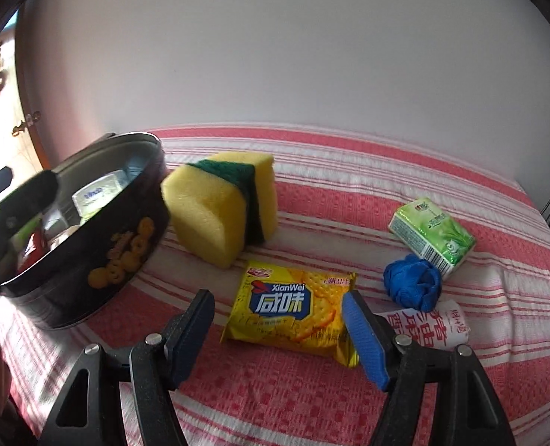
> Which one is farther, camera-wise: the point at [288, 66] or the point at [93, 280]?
the point at [288, 66]
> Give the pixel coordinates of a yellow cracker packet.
[293, 312]
